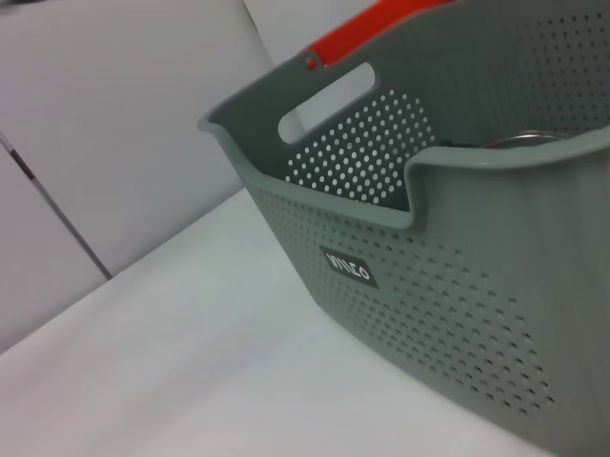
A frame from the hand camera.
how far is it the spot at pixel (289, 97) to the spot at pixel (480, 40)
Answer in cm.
I get 17.2 cm.

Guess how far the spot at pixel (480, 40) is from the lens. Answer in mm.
That's 501 mm.

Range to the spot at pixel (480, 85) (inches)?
I'd estimate 20.8 in.

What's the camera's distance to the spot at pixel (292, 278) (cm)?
About 58.7 cm.

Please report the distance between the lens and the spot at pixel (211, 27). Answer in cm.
Its depth is about 83.2 cm.

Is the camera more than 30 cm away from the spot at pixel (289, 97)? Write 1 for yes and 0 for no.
1

